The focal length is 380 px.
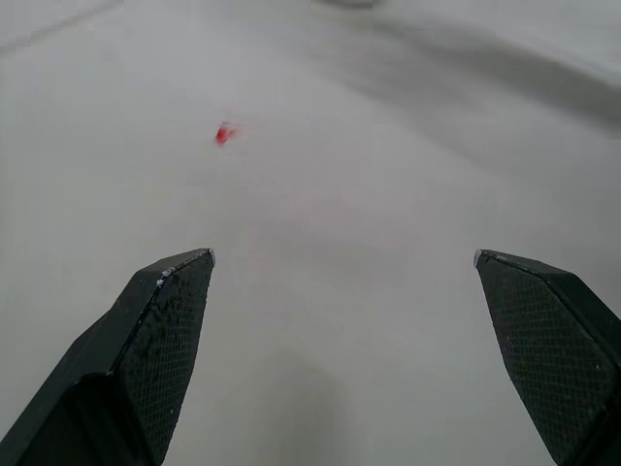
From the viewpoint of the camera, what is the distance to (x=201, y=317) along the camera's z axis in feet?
0.302

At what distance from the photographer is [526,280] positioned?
0.256 feet

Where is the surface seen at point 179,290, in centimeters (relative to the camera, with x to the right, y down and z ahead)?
(-2.6, 1.1, 7.7)

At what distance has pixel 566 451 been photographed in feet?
0.214

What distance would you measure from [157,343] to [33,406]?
0.019 metres

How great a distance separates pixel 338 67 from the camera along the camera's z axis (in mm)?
268

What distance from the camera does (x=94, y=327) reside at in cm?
6.5

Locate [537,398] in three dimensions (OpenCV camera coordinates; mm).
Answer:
(44, 32, 74)

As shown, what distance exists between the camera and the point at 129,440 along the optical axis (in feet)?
0.202

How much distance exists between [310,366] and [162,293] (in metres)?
0.071

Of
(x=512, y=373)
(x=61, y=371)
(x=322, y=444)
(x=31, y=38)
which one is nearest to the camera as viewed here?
(x=61, y=371)

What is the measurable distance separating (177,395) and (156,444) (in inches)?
0.40

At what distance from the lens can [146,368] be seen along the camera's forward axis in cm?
6.3

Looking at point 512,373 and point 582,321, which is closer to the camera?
point 582,321

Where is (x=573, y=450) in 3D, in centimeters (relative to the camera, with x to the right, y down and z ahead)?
(4.4, 3.6, 6.4)

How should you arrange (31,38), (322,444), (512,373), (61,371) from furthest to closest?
1. (31,38)
2. (322,444)
3. (512,373)
4. (61,371)

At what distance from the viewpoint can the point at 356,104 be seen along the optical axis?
0.804ft

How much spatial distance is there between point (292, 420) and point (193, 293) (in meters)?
0.051

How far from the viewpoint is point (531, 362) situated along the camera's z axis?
7.6 centimetres

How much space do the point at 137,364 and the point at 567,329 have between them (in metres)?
0.072

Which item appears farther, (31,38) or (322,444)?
(31,38)
